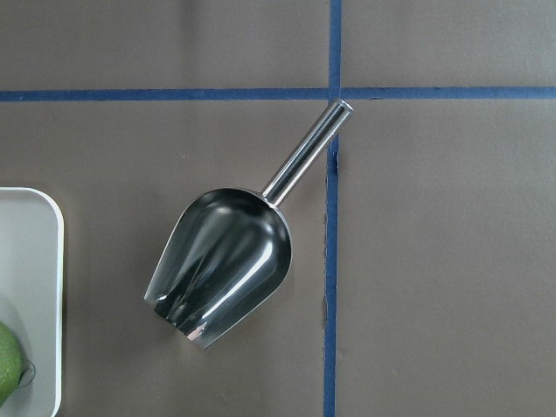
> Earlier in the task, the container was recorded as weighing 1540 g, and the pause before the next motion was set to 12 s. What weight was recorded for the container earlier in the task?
The recorded weight of the container was 1540 g.
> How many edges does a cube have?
A cube has twelve edges.
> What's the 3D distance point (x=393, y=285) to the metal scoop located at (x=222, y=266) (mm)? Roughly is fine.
151 millimetres.
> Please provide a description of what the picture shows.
The picture shows a shiny metal scoop lying on a grey surface marked with blue lines, with part of a white tray holding a green object at the left edge.
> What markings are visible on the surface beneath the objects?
The surface is marked with blue lines that cross one another at right angles.
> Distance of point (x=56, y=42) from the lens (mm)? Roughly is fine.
374 millimetres.
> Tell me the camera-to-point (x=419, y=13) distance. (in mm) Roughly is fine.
351 millimetres.
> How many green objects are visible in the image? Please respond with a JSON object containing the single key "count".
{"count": 1}
